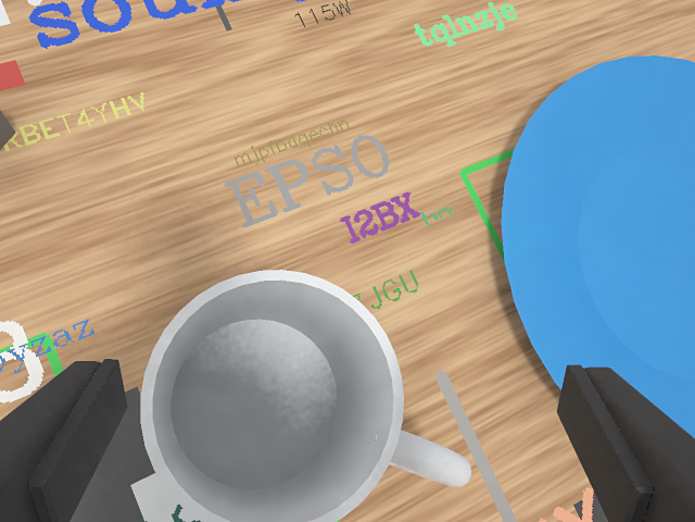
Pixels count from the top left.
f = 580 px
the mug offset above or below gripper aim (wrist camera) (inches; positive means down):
3.7
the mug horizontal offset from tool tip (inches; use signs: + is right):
-1.0
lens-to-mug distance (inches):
9.1
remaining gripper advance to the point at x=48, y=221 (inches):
5.5
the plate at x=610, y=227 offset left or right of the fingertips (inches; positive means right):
5.1
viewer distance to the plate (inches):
11.3
